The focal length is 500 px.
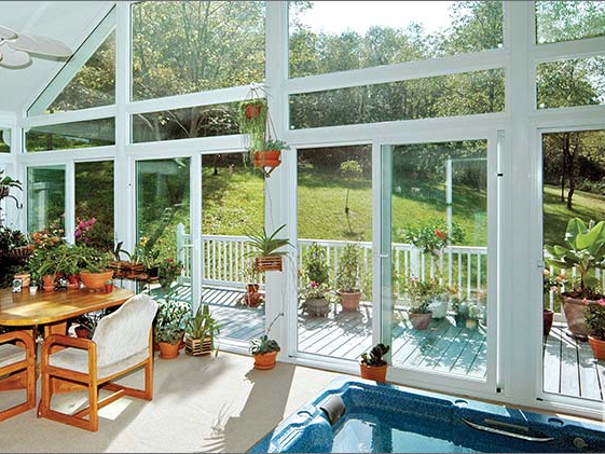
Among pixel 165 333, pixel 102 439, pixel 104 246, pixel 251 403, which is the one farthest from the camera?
pixel 104 246

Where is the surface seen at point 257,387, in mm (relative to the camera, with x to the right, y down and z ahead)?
(-348, 1237, 3893)

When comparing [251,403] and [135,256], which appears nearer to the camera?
[251,403]

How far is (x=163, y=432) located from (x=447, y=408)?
176 centimetres

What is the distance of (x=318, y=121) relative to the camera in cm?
434

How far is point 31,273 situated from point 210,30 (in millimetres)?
2769

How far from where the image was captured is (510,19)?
3.55 m

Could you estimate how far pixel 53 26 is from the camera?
5.25 m

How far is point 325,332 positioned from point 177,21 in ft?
11.2

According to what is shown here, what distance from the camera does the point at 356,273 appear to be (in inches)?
178

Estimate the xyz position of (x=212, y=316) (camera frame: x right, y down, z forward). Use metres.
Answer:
(-0.98, 0.98, 5.55)

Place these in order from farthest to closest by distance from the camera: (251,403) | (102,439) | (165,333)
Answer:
(165,333), (251,403), (102,439)

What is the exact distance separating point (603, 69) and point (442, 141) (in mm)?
1132

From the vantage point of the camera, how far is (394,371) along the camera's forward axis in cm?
404

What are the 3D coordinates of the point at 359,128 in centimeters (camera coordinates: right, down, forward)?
(47, -80, 411)

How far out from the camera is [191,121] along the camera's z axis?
504 centimetres

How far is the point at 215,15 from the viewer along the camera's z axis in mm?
4921

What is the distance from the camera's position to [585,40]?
3356 mm

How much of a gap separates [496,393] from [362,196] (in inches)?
71.3

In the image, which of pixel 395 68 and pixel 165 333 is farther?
pixel 165 333

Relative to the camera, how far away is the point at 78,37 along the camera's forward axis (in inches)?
219

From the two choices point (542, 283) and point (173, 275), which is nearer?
point (542, 283)

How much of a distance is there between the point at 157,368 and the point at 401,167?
265 centimetres
